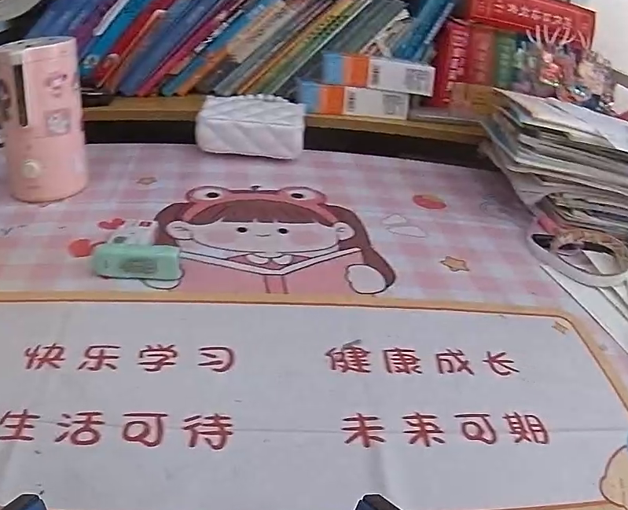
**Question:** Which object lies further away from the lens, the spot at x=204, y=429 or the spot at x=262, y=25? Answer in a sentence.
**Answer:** The spot at x=262, y=25 is the more distant one.

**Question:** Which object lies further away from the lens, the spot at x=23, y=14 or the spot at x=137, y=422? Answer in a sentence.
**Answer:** The spot at x=23, y=14 is the more distant one.

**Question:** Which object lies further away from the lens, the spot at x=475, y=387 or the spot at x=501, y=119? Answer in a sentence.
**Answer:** The spot at x=501, y=119 is the more distant one.

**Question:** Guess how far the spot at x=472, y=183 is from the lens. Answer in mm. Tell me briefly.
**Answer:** Around 713 millimeters.

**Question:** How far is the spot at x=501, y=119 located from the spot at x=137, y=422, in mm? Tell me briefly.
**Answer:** Around 586 millimeters, point to point.

